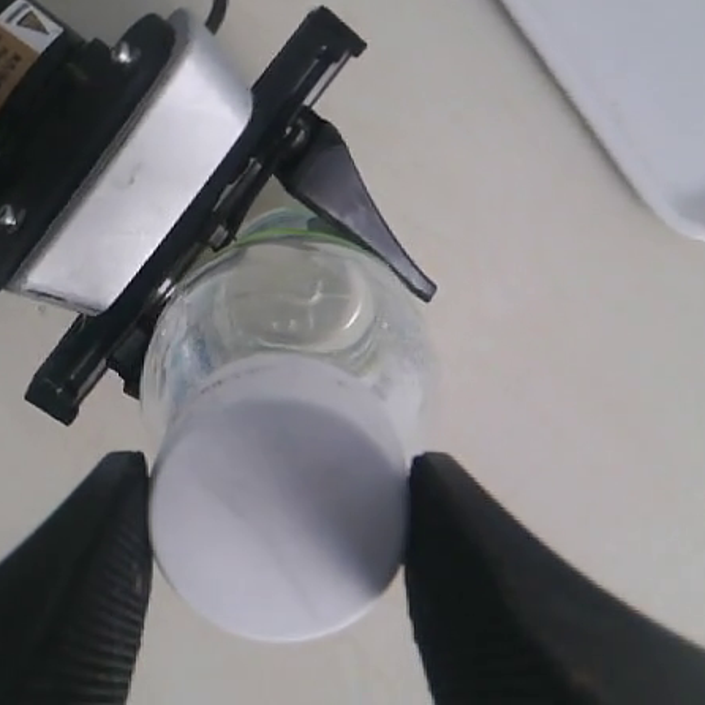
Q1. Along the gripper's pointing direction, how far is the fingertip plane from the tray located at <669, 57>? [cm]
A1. That'd be 26.7 cm.

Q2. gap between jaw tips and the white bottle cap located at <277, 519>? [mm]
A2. 19 mm away.

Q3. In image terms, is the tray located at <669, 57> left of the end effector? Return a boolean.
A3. False

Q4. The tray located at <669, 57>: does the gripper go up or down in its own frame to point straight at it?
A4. Go up.

